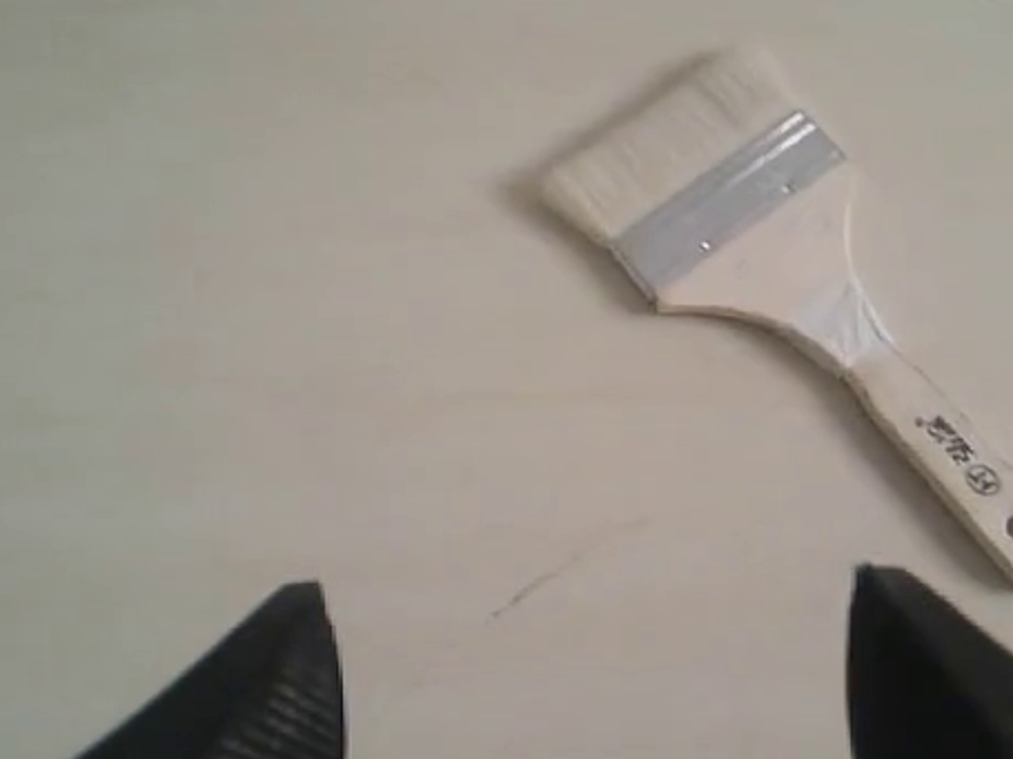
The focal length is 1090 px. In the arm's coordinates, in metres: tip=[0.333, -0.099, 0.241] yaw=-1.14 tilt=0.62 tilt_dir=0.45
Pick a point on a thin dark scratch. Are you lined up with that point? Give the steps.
Thin dark scratch: at (553, 575)
Where the gripper would land if it went straight down: (595, 656)
Error right in the image ≈ -0.015 m
Error up in the image ≈ 0.028 m
Image right, in the arm's axes = (cos(yaw), sin(yaw)) = (cos(-1.14), sin(-1.14)) = (0.418, -0.909)
Image up, in the arm's axes = (-sin(yaw), cos(yaw)) = (0.909, 0.418)
Move = error right × image right + error up × image up = -0.015 × (0.418, -0.909) + 0.028 × (0.909, 0.418) = (0.019, 0.025) m
Goal = tip + move = (0.333, -0.099) + (0.019, 0.025) = (0.352, -0.074) m
Distance to move = √(0.019² + 0.025²) = 0.031 m
Lined up (within 0.02 m)? 0.031 ≥ 0.02, so no
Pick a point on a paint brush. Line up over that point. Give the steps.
Paint brush: at (787, 279)
Where the gripper would land if it went straight down: (595, 656)
Error right in the image ≈ 0.071 m
Error up in the image ≈ 0.138 m
Image right, in the arm's axes = (cos(yaw), sin(yaw)) = (cos(-1.14), sin(-1.14)) = (0.418, -0.909)
Image up, in the arm's axes = (-sin(yaw), cos(yaw)) = (0.909, 0.418)
Move = error right × image right + error up × image up = 0.071 × (0.418, -0.909) + 0.138 × (0.909, 0.418) = (0.155, -0.007) m
Goal = tip + move = (0.333, -0.099) + (0.155, -0.007) = (0.488, -0.106) m
Distance to move = √(0.155² + (-0.007)²) = 0.155 m
Lined up before the move (within 0.02 m)? 0.155 ≥ 0.02, so no
